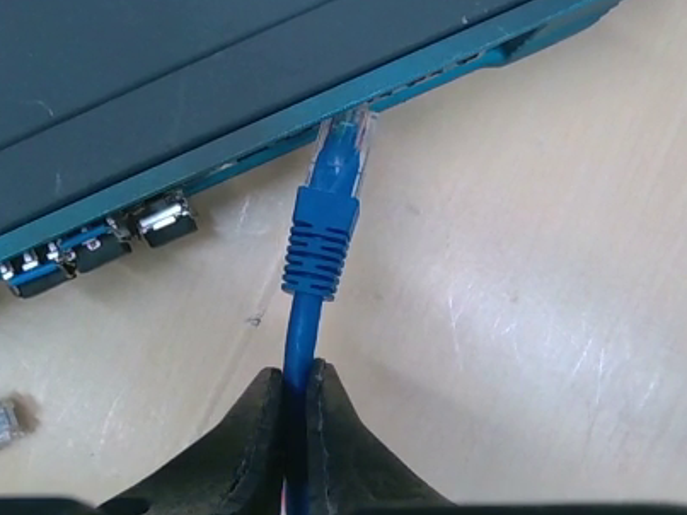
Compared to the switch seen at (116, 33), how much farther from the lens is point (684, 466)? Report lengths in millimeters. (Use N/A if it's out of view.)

51

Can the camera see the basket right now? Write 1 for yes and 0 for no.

0

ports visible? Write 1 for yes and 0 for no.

1

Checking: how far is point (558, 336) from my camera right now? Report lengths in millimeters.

188

